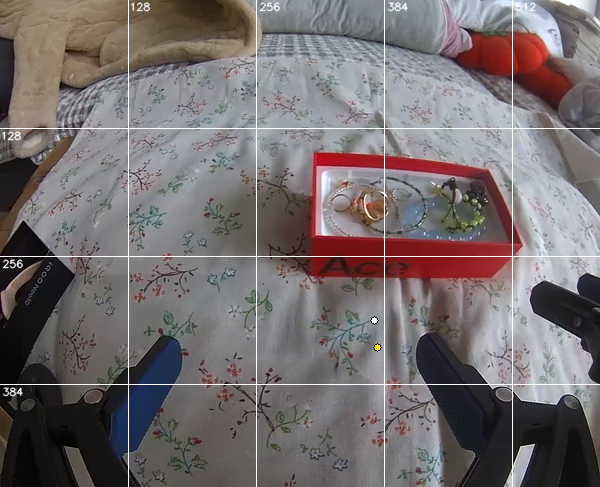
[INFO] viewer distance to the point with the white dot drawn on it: 0.208 m
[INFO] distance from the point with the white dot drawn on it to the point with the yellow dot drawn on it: 0.022 m
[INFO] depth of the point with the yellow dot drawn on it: 0.196 m
